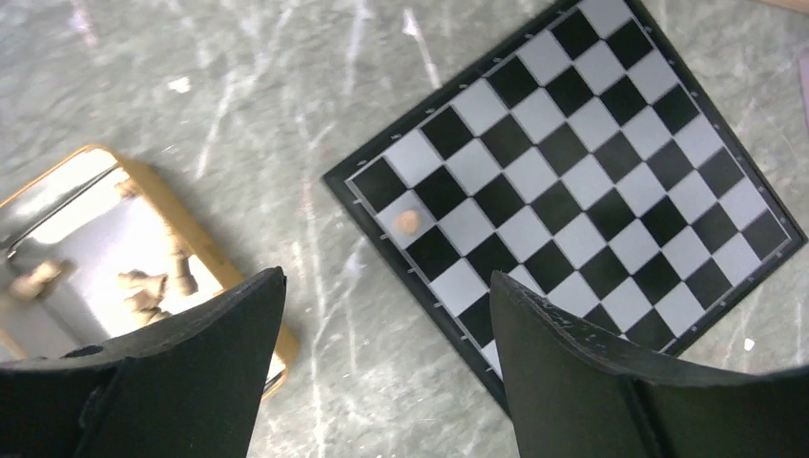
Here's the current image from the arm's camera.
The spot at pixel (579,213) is 1.7 cm above the table.
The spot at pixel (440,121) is 1.6 cm above the table.
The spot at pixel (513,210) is 1.7 cm above the table.
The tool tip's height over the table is 16.6 cm.
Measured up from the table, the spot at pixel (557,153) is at 1.7 cm.
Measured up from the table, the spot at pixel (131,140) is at 0.0 cm.
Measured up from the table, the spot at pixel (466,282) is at 1.7 cm.
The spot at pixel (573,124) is 1.7 cm above the table.
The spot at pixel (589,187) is 1.7 cm above the table.
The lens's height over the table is 31.5 cm.
